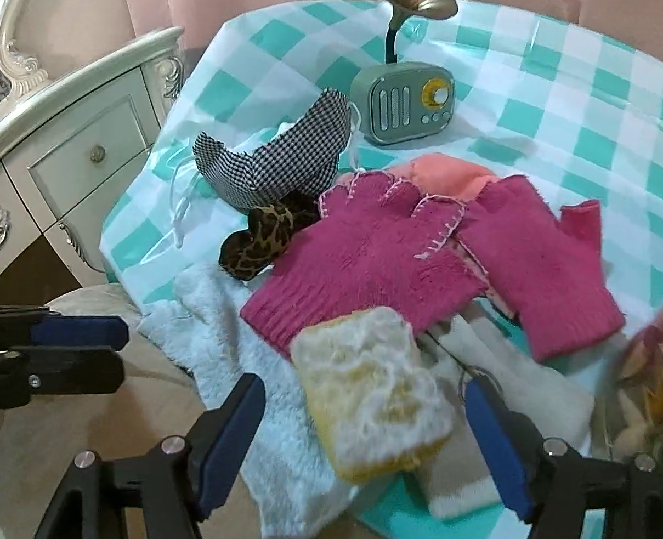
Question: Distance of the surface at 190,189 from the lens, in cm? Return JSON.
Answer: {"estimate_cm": 31.7}

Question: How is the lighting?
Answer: Soft, fairly even indoor light

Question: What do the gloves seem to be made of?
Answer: Knitted yarn

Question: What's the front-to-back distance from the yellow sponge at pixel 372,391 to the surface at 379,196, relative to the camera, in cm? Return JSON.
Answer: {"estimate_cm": 10.8}

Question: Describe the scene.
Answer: A pile of small fabric items, including pink fingerless gloves, a checked face mask, a leopard-print scrunchie and some cloths, lies on a teal and white checked cover. A small green retro-style radio sits behind the pile, and a pale cabinet with drawers stands to the left. Dark gripper fingers with blue pads reach in from the bottom and left edges.

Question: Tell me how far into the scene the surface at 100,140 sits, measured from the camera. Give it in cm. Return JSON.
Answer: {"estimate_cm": 42.4}

